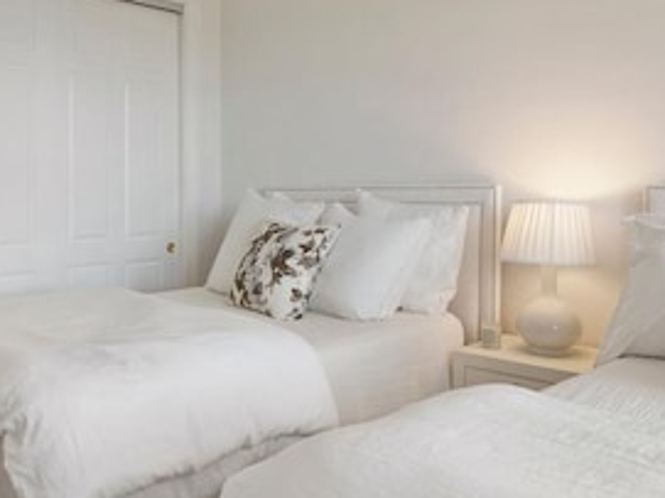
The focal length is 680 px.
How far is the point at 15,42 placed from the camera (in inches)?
120

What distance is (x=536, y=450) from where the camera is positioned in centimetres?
112

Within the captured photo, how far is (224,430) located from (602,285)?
1.61 m

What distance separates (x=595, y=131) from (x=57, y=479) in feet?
7.20

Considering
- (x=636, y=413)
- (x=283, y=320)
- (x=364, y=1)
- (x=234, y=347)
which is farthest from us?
(x=364, y=1)

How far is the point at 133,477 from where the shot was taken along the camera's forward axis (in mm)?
1577

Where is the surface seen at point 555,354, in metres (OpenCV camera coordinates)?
(0.80, 0.37, 2.56)

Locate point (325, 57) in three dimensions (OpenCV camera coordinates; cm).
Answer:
(-5, -100, 347)

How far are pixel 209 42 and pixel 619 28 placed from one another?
90.6 inches

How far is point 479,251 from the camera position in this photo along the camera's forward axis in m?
2.94

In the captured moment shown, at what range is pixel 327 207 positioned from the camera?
3.13 meters

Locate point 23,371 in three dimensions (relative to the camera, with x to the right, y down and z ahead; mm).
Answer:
(-753, 294, 1614)

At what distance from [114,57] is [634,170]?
2.56m

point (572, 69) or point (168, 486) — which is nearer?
point (168, 486)

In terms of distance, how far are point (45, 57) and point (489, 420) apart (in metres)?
2.86

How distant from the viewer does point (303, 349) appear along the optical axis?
2.10 m

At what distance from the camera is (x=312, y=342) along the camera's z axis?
2.27 meters

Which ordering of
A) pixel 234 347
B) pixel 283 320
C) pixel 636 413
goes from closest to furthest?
pixel 636 413
pixel 234 347
pixel 283 320

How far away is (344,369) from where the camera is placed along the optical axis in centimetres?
225

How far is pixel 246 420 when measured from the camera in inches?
72.1

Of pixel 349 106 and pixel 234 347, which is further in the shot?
pixel 349 106

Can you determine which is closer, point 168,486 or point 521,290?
point 168,486

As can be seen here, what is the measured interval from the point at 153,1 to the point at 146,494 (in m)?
2.83
